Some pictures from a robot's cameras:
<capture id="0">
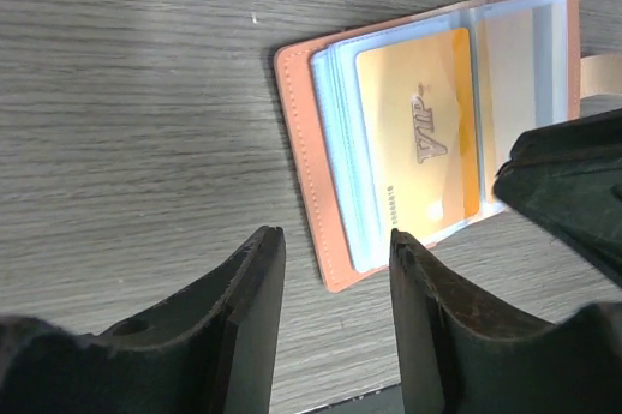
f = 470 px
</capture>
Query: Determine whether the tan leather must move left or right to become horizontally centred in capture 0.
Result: left
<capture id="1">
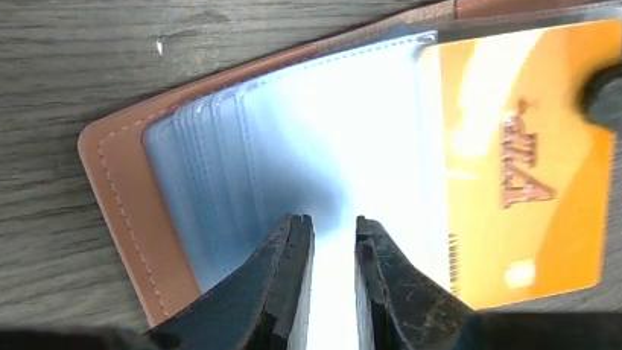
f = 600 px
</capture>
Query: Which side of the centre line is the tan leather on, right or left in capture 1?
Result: left
